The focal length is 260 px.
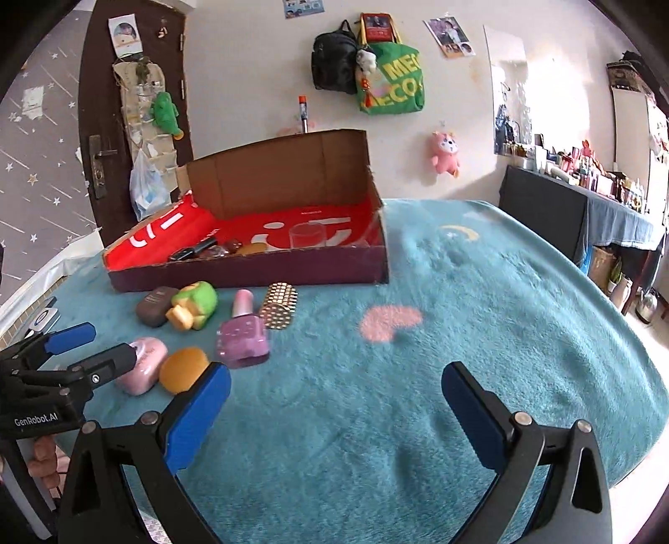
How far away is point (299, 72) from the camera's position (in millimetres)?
944

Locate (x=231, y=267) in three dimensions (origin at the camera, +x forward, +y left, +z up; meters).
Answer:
(0.220, 0.094, 0.021)

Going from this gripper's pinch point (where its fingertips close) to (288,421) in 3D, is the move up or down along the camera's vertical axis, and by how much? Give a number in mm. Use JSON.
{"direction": "down", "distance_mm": 34}

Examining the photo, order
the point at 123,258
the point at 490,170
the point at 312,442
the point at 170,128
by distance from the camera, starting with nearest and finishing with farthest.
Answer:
the point at 312,442, the point at 123,258, the point at 170,128, the point at 490,170

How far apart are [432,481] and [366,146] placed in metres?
0.413

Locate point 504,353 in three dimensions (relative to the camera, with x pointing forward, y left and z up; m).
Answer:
(0.143, -0.115, -0.043)

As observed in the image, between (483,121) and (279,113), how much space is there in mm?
1110

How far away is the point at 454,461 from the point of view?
0.304ft

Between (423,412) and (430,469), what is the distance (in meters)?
0.033

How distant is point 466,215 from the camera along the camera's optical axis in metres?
0.386

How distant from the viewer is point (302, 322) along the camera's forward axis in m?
0.196

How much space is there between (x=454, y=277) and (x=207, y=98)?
1.555 meters

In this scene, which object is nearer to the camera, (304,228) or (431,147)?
(304,228)

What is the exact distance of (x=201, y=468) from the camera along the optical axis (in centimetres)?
9.6

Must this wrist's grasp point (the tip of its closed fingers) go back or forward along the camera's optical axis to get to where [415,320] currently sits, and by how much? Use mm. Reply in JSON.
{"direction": "forward", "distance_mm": 54}

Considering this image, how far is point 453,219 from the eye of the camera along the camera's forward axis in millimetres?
368

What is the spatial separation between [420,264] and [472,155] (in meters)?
1.309

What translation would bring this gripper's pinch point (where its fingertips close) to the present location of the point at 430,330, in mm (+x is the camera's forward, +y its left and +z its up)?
(43, -66, 8)

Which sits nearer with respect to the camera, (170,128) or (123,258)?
(123,258)

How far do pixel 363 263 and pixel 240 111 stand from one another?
137.5 centimetres

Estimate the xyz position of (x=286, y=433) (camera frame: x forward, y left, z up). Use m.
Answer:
(0.118, 0.026, -0.075)

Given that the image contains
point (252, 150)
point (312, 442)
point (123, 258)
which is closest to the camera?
point (312, 442)

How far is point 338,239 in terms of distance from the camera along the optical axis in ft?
1.039

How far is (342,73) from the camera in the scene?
83.2cm

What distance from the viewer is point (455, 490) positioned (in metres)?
0.080

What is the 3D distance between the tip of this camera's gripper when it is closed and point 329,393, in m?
0.024

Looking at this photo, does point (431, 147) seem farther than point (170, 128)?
Yes
